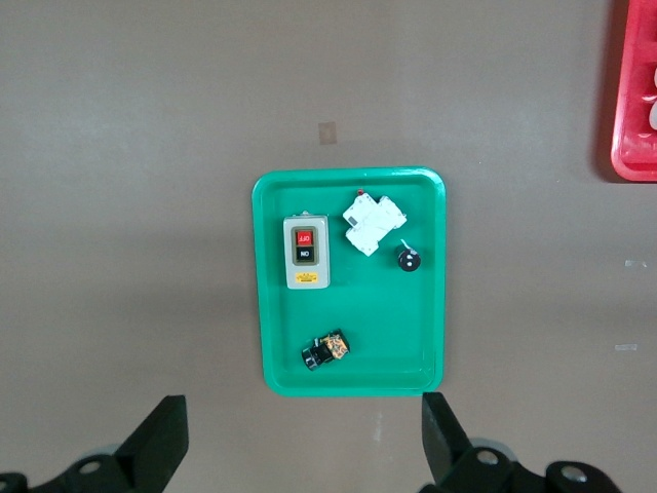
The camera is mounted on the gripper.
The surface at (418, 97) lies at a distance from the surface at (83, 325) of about 24 inches.
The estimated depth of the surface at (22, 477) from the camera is 4 inches.
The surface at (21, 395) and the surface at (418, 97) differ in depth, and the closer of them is the surface at (418, 97).
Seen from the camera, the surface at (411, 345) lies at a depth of 24 inches.
